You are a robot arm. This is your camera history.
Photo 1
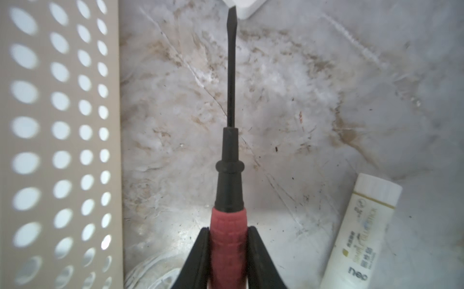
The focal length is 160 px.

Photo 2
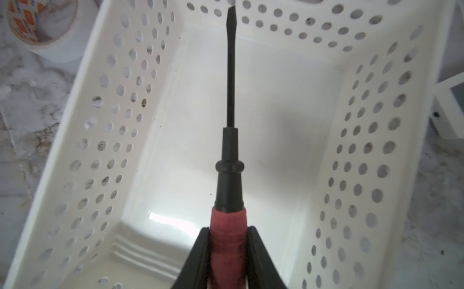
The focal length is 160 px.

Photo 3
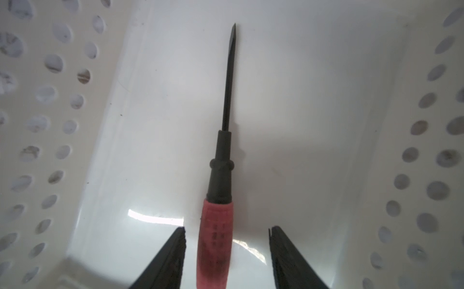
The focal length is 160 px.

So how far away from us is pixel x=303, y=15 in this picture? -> Maybe 11.0 centimeters.
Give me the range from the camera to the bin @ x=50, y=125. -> I'd estimate 8.7 centimeters.
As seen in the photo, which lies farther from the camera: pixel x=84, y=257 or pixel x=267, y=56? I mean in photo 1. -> Pixel x=267, y=56 is the farther one.
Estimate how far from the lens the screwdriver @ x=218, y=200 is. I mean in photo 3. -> The camera is 9.8 centimeters from the screwdriver @ x=218, y=200.
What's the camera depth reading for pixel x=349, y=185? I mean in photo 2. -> Roughly 12.7 centimeters from the viewpoint.
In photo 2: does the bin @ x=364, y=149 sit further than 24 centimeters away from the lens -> no
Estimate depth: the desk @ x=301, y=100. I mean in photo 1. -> It's roughly 13.8 centimeters from the lens.
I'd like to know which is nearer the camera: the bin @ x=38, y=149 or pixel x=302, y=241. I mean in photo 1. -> Going with the bin @ x=38, y=149.
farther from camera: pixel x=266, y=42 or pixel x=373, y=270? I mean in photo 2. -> Pixel x=266, y=42, I'd say.
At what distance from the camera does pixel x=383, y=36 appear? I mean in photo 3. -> Its depth is about 10.8 centimeters.
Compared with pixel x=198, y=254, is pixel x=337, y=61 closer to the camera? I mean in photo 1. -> no
